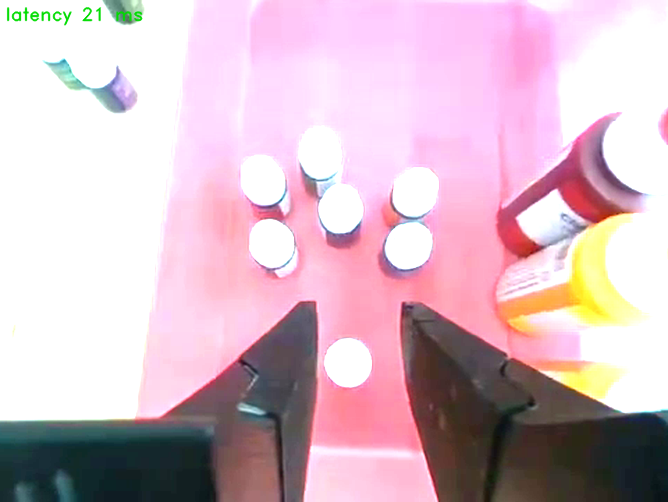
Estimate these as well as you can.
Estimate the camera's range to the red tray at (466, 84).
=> Around 24.0 centimeters.
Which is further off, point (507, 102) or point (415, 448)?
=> Point (507, 102).
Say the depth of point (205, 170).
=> Around 22.6 centimeters.
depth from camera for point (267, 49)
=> Around 24.3 centimeters.
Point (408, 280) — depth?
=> Around 21.5 centimeters.
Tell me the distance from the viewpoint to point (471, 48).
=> Around 24.5 centimeters.
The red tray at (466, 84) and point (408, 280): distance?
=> Around 11.0 centimeters.
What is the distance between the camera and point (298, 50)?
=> Around 24.3 centimeters.
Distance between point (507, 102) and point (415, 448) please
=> Around 17.7 centimeters.
